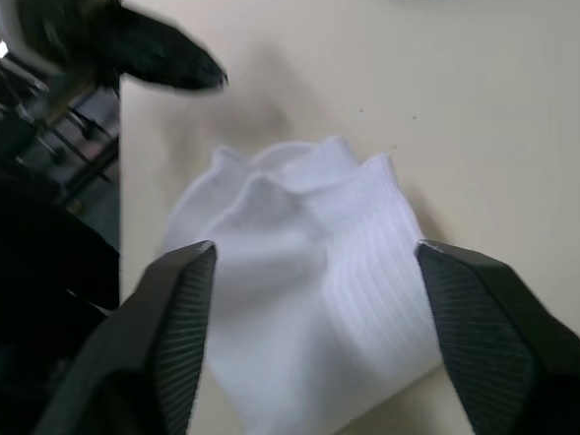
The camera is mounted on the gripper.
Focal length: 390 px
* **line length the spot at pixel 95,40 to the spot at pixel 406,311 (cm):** 19.1
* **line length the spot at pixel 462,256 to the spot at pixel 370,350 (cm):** 4.8
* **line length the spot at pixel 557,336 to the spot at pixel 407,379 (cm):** 6.4
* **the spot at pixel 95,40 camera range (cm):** 18.9
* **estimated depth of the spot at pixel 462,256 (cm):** 8.4
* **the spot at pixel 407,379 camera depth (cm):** 11.8
